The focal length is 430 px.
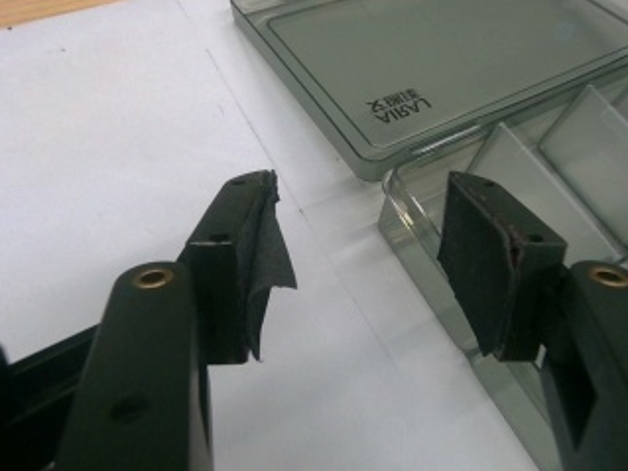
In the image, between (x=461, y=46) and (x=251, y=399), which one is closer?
(x=251, y=399)

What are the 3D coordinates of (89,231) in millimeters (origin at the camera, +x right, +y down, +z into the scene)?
(-88, -2, 173)

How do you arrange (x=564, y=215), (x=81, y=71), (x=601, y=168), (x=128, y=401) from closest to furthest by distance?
(x=128, y=401) < (x=564, y=215) < (x=601, y=168) < (x=81, y=71)

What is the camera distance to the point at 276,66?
209mm

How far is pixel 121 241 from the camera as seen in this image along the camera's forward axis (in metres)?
0.171

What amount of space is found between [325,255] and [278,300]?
0.087ft

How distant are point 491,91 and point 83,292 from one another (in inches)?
8.14

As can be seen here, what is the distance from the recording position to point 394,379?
15.4 centimetres

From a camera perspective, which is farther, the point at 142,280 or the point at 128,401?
the point at 142,280

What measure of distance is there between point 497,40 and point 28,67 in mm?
242

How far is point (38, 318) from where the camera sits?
157mm

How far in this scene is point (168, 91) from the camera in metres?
0.206

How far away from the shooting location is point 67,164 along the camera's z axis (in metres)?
0.185

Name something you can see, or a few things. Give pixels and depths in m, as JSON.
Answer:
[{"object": "organizer box", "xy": [599, 146], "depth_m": 0.172}]

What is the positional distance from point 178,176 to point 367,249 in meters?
0.086

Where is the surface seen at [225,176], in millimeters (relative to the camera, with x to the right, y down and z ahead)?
(-38, -26, 187)

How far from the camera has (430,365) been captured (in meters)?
0.157

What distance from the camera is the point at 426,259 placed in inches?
6.05
